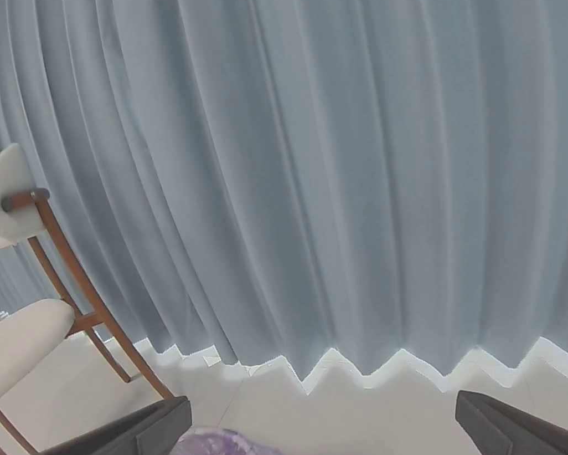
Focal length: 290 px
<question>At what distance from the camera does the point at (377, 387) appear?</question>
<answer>Depth: 64.8 cm.</answer>
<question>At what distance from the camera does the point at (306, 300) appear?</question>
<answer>Depth: 71.7 cm.</answer>
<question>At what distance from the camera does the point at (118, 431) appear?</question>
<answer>Depth: 6.0 cm.</answer>
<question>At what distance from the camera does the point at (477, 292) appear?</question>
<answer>Depth: 55.1 cm.</answer>
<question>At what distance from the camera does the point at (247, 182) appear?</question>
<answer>Depth: 58.1 cm.</answer>
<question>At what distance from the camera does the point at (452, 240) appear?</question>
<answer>Depth: 45.8 cm.</answer>
